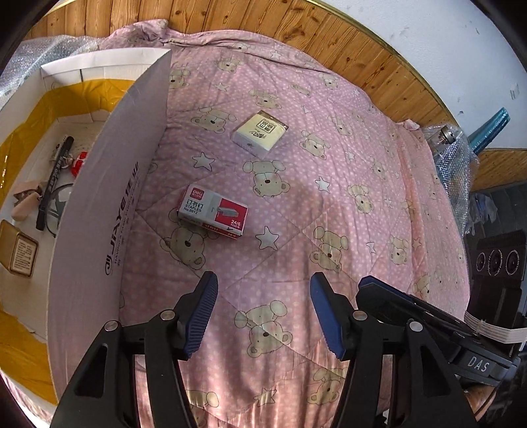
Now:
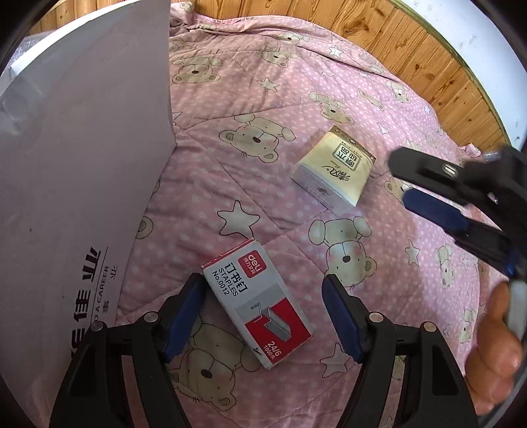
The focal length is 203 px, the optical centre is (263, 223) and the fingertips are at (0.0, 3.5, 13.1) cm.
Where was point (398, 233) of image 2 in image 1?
[309, 171]
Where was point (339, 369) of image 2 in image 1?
[270, 245]
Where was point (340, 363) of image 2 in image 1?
[270, 240]
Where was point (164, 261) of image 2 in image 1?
[165, 179]
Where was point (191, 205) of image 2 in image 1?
[179, 153]
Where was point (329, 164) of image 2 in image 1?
[253, 130]
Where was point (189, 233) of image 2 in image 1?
[178, 165]
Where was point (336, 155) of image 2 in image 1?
[258, 125]
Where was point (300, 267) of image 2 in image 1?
[238, 183]
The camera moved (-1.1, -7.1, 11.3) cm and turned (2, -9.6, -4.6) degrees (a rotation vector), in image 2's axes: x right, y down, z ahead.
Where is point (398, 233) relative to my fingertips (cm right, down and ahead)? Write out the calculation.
Match in image 1: (309, 171)
Lens distortion: too large to triangulate
Estimated depth ~ 17.0 cm
Right of the camera ~ 13.5 cm
Down from the camera ~ 1.1 cm
Offset = (right, down, depth) - fingertips = (13.5, 1.1, 17.0) - (0.0, 3.5, 13.1) = (13.5, -2.4, 3.9) cm
Is that point where the fingertips would close? no
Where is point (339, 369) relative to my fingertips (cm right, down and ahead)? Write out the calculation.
Match in image 1: (270, 245)
Lens distortion: too large to triangulate
Estimated depth ~ 11.2 cm
Right of the camera ~ 5.6 cm
Down from the camera ~ 10.8 cm
Offset = (right, down, depth) - fingertips = (5.6, 10.8, 11.2) - (0.0, 3.5, 13.1) = (5.6, 7.3, -1.9) cm
Is that point where the fingertips would close? no
